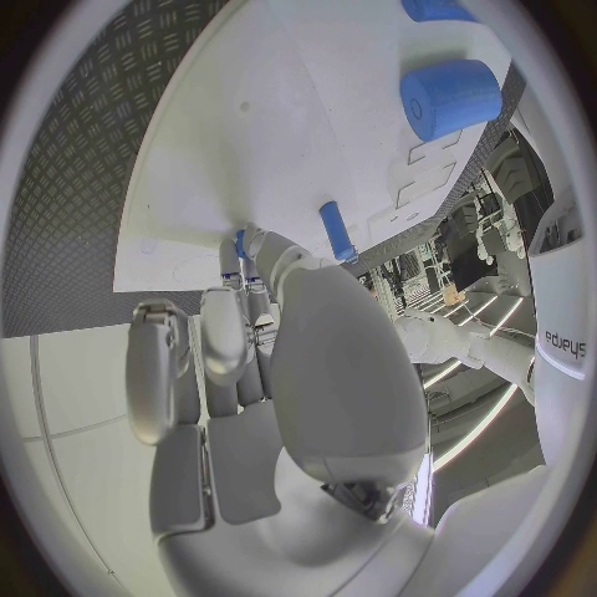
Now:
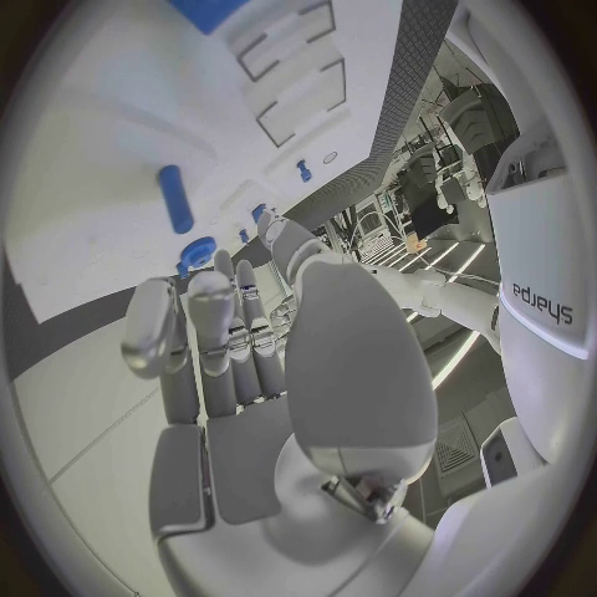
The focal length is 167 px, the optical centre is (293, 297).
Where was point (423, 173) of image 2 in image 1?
[465, 223]
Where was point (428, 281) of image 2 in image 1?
[475, 333]
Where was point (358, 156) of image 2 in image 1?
[429, 215]
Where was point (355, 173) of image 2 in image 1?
[419, 227]
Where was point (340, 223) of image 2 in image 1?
[389, 269]
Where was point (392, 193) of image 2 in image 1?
[432, 241]
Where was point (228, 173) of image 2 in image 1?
[349, 216]
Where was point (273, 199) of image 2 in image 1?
[361, 242]
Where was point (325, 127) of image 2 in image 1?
[420, 195]
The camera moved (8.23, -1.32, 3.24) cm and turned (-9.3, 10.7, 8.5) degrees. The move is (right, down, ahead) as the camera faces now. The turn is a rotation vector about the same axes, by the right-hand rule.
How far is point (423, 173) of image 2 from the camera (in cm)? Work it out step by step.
In image 1: (465, 223)
Lens distortion: too large to triangulate
Estimated depth ~ 147.2 cm
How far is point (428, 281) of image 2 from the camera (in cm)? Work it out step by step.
In image 1: (475, 333)
Lens distortion: too large to triangulate
Estimated depth ~ 38.8 cm
